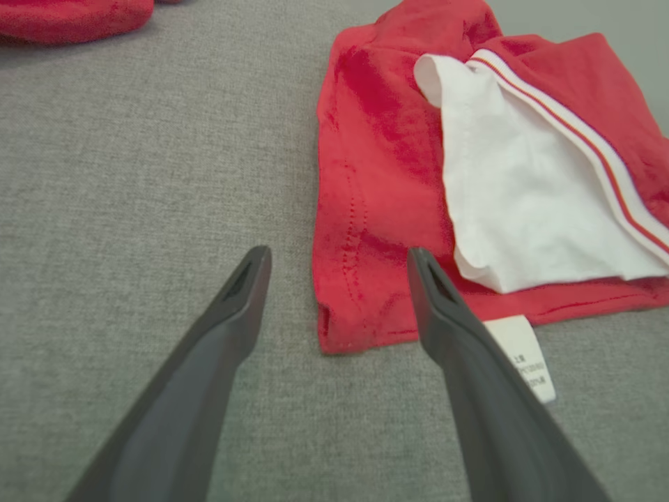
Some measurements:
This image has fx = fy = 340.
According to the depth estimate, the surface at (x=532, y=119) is 17.1 cm from the camera.
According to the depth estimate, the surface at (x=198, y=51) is 17.5 cm from the camera.
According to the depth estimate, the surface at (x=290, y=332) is 11.5 cm from the camera.
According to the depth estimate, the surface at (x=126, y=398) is 9.3 cm from the camera.
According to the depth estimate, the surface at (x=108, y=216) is 11.5 cm from the camera.
